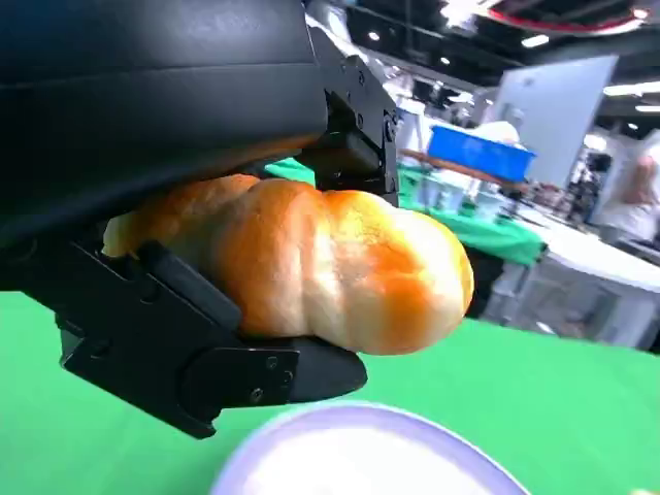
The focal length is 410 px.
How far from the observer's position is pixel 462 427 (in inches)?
13.05

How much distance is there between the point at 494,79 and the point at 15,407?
189.51 inches

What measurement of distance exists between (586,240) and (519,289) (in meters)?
0.580

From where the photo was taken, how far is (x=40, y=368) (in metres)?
0.271

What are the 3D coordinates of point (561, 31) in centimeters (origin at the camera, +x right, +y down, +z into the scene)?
(200.0, -193.7, 355.6)

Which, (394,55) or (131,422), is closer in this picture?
(131,422)

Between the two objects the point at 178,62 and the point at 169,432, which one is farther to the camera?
the point at 169,432

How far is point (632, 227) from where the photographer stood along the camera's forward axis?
1960 mm

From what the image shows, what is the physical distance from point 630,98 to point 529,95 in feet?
10.838

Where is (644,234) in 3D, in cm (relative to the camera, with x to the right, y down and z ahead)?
(149.5, -7.0, 194.8)

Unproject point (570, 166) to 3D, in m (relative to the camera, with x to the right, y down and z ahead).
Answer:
(0.637, -0.225, 1.093)

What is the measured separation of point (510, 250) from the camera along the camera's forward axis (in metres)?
0.844

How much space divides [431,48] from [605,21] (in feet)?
5.012

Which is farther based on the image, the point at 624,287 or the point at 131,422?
the point at 624,287

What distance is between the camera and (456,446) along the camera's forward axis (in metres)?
0.266

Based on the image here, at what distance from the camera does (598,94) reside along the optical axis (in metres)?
1.059

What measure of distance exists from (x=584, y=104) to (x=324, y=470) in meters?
1.213

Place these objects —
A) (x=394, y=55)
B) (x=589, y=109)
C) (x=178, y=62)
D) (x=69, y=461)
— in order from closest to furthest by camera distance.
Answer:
1. (x=178, y=62)
2. (x=69, y=461)
3. (x=589, y=109)
4. (x=394, y=55)

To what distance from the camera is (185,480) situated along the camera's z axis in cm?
22.3

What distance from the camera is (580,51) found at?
11.645 ft

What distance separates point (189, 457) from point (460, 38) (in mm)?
4734

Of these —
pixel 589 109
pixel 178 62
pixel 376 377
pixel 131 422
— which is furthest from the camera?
pixel 589 109

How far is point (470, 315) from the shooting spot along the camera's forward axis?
35.39 inches
